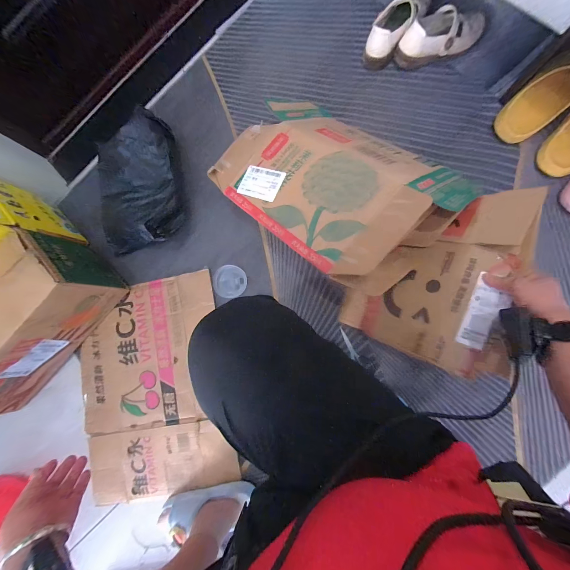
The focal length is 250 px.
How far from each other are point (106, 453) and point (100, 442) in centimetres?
3.1

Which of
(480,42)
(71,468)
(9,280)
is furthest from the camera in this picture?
(480,42)

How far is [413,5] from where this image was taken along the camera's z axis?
606 millimetres

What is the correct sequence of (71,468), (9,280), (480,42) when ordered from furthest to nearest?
1. (480,42)
2. (9,280)
3. (71,468)

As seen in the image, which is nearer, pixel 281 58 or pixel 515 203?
pixel 515 203

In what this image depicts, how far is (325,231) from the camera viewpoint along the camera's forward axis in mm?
468

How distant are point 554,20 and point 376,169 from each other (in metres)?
0.402

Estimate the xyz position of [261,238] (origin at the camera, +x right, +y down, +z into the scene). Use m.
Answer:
(-0.063, -0.125, 0.683)

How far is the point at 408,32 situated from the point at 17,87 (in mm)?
1024

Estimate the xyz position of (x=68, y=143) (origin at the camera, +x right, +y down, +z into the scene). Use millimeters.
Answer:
(-689, -450, 804)

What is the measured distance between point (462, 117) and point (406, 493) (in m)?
0.808

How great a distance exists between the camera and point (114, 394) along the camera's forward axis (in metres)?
0.682

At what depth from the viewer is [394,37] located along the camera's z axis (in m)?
0.614

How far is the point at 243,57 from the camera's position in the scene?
2.469ft

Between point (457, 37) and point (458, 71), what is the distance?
7.2 centimetres

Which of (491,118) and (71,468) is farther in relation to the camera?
(491,118)

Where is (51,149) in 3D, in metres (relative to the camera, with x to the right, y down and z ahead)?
(-0.733, -0.424, 0.793)

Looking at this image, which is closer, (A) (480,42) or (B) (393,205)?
(B) (393,205)

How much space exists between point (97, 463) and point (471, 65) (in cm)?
142.3

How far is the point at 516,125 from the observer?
59.2 centimetres

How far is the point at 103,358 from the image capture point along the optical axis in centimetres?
70.8

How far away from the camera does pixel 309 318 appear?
0.655 metres

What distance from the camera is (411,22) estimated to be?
1.988ft
